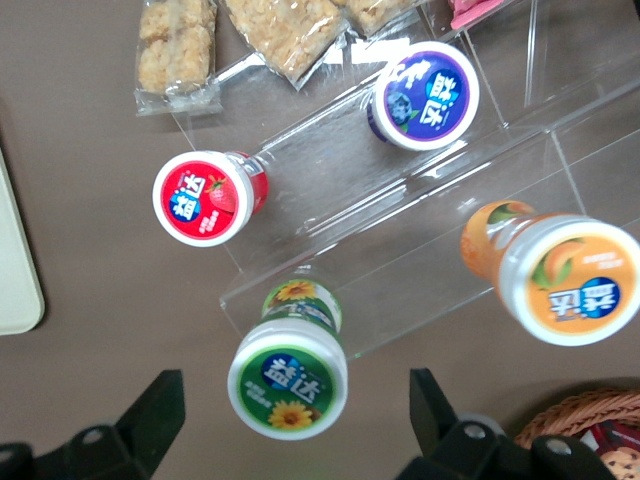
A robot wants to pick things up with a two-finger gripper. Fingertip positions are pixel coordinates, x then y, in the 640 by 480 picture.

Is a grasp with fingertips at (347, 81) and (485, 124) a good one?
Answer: Yes

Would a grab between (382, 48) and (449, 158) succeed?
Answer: Yes

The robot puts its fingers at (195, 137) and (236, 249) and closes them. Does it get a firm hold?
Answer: Yes

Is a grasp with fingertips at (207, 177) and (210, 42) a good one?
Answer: No

